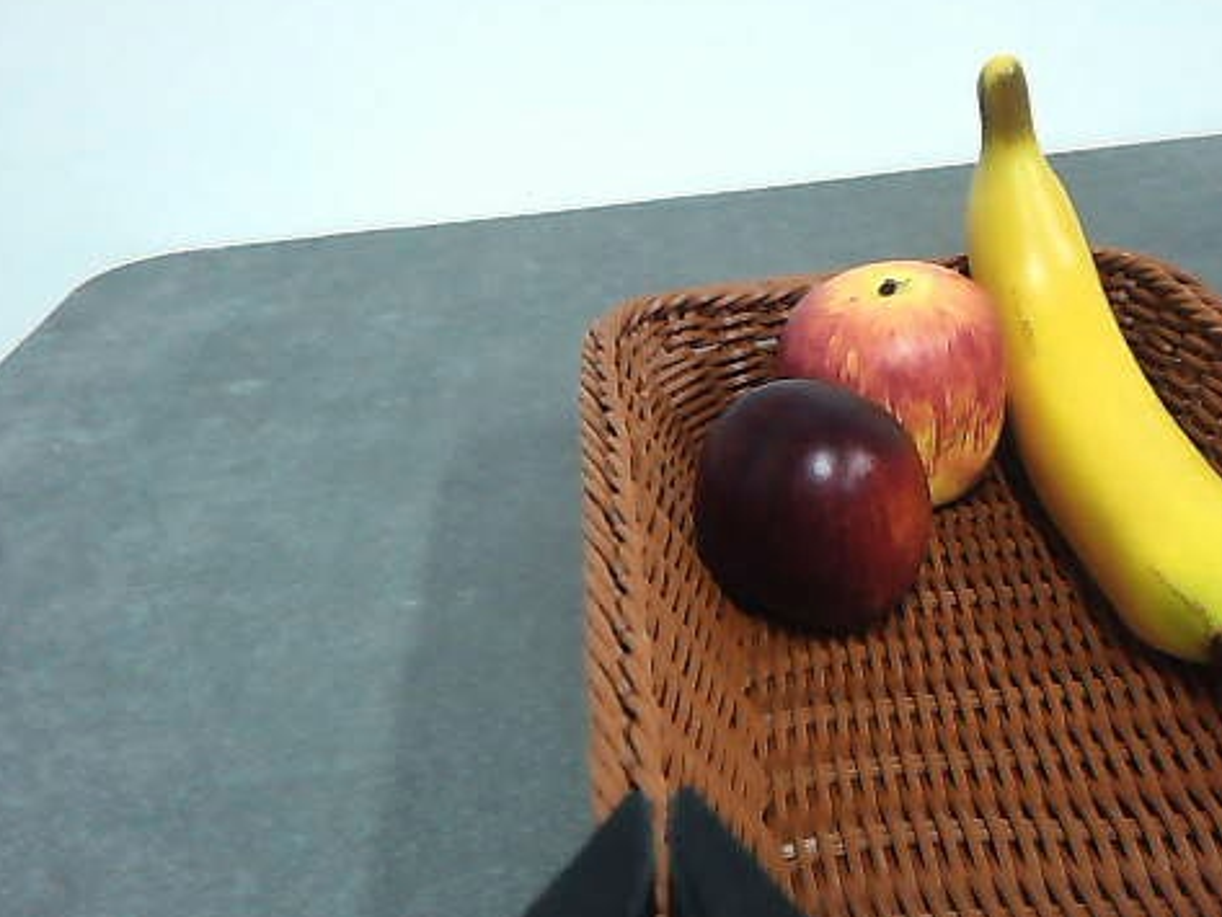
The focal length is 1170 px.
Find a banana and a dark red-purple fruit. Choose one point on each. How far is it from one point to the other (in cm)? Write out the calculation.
Banana: pixel (1156, 528), depth ~ 28.8 cm
Dark red-purple fruit: pixel (812, 502), depth ~ 29.3 cm
Difference across the image ~ 8.3 cm
Depth difference = 29.3 - 28.8 = 0.5 cm
Straight-line distance = sqrt(difference across the image**2 + depth difference**2) = sqrt(8.3**2 + 0.5**2) = 8.3 cm
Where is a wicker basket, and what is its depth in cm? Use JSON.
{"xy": [1104, 858], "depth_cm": 25.1}
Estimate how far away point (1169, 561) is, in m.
0.28
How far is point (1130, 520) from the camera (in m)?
0.29
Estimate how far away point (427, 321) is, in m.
0.57
